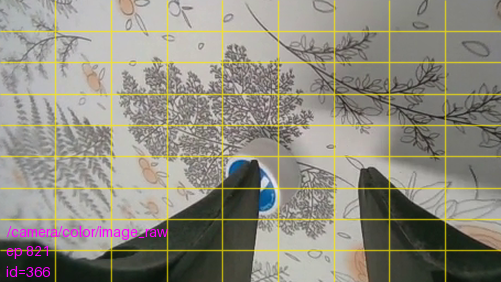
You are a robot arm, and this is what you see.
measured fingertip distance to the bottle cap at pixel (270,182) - 0.031 m
